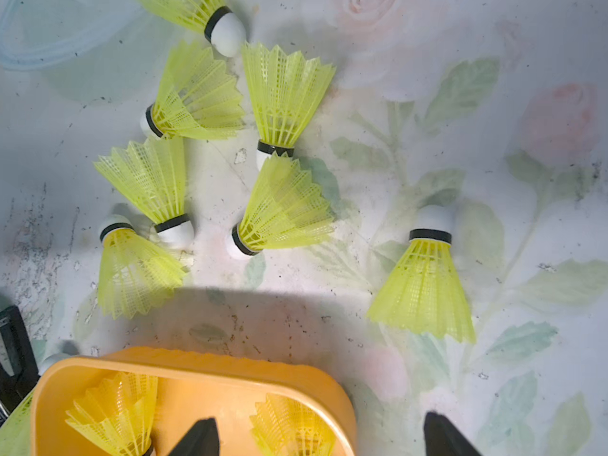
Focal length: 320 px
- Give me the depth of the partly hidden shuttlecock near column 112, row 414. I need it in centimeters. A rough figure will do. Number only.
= 25
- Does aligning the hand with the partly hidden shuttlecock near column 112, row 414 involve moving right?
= No.
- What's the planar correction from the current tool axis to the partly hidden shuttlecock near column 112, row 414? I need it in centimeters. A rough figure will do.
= left by 16, down by 13
